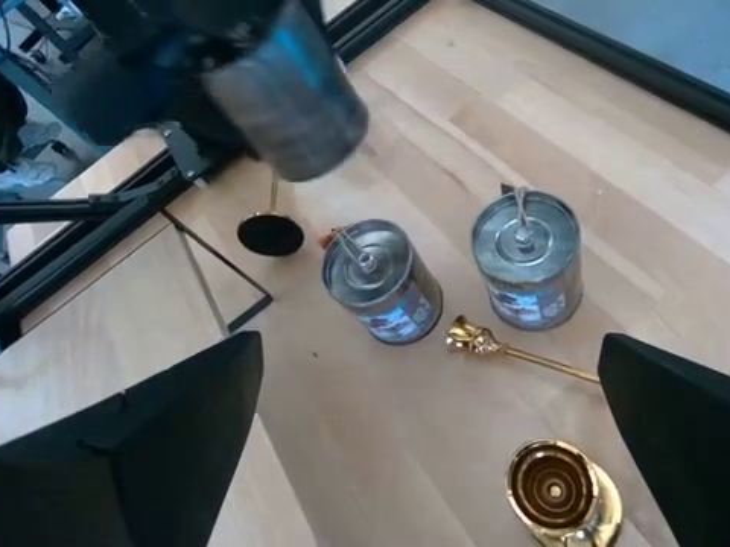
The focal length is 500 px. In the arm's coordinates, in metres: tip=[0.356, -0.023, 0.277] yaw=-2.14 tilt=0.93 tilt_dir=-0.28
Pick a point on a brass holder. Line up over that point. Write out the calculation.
Brass holder: pixel (577, 515)
Where the gripper would land: (548, 486)
Offset right in the picture ~ 0.015 m
Offset up in the picture ~ -0.019 m
Picture right, in the arm's axes = (cos(yaw), sin(yaw)) = (cos(-2.14), sin(-2.14)) = (-0.539, -0.842)
Picture up, in the arm's axes = (-sin(yaw), cos(yaw)) = (0.842, -0.539)
Move = offset right * picture right + offset up * picture up = 0.015 * (-0.539, -0.842) + (-0.019) * (0.842, -0.539) = (-0.024, -0.002) m
Target = tip + move = (0.356, -0.023) + (-0.024, -0.002) = (0.332, -0.025) m
Length of the move = sqrt((-0.024)**2 + (-0.002)**2) = 0.024 m
Lined up already (within 0.02 m)? 0.024 >= 0.02, so no
